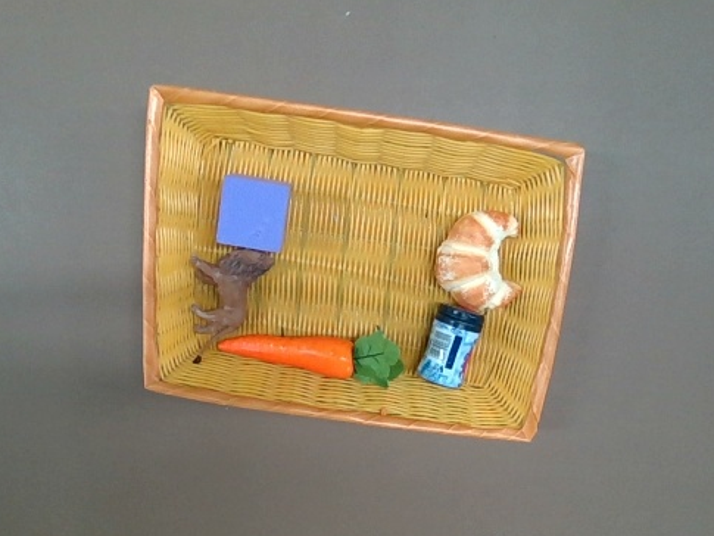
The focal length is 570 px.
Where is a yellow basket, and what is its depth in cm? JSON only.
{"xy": [380, 184], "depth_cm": 56.4}
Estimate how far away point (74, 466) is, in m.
0.639
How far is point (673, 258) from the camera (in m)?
0.583
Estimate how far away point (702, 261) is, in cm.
58.3
